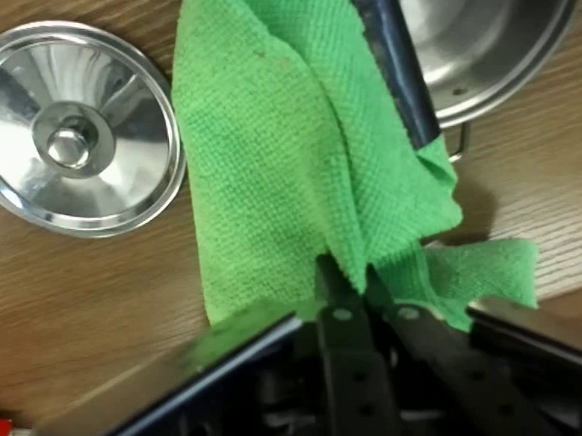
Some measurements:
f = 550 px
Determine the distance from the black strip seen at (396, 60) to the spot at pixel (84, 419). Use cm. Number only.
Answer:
12.4
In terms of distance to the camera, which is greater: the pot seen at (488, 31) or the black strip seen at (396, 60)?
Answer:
pot
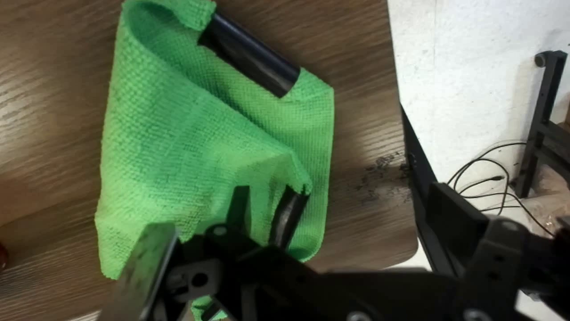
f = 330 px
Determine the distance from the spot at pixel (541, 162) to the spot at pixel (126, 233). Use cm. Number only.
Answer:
128.0
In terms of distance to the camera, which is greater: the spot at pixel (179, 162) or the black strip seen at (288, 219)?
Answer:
black strip seen at (288, 219)
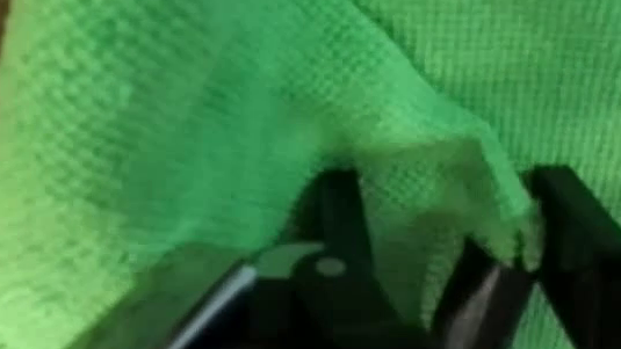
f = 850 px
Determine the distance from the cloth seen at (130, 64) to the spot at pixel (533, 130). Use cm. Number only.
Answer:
7.7
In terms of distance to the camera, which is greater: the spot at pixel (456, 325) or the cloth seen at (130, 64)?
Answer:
spot at pixel (456, 325)
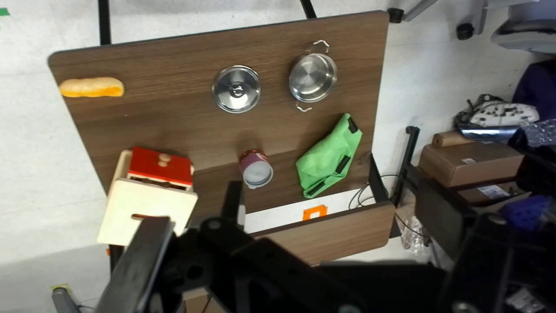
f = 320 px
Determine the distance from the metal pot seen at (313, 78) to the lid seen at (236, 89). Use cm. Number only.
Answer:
16.1
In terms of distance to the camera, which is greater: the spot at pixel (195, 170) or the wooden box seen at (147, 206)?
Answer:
spot at pixel (195, 170)
